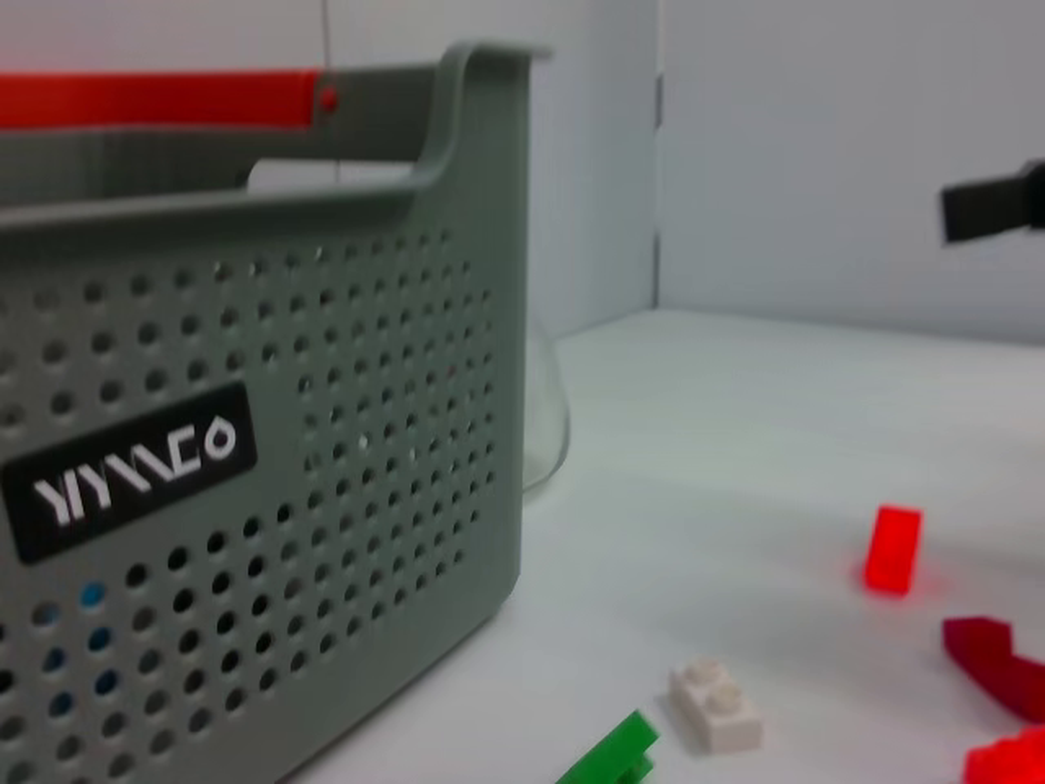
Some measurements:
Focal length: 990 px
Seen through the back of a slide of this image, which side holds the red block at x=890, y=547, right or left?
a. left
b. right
a.

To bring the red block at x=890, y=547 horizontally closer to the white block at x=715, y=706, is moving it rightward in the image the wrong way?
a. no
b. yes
b.

